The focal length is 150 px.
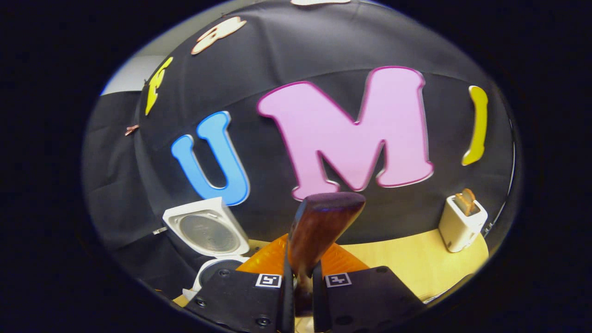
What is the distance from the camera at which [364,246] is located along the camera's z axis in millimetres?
478

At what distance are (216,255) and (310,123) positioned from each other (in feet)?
1.80

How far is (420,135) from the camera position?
221 mm

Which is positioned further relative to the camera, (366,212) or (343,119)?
(366,212)

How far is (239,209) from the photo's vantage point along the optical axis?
0.46 meters

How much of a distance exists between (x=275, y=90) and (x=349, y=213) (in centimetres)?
27.3

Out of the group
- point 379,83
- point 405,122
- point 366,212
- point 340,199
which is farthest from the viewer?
point 366,212

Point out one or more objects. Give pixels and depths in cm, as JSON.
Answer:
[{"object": "wooden spoon", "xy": [319, 226], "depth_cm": 6.4}]

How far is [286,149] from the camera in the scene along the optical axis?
1.007 feet

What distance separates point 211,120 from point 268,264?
36.8 cm

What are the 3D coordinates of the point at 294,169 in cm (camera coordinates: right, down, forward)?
(-0.3, -0.4, 32.8)

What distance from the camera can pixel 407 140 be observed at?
23.5 centimetres

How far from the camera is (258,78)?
0.24 meters

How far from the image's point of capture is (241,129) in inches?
12.12

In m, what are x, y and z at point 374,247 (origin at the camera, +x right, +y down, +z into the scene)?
(0.305, 0.337, 0.452)

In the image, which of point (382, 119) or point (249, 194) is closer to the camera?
point (382, 119)

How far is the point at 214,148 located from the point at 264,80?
0.23 metres

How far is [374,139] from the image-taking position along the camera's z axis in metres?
0.25
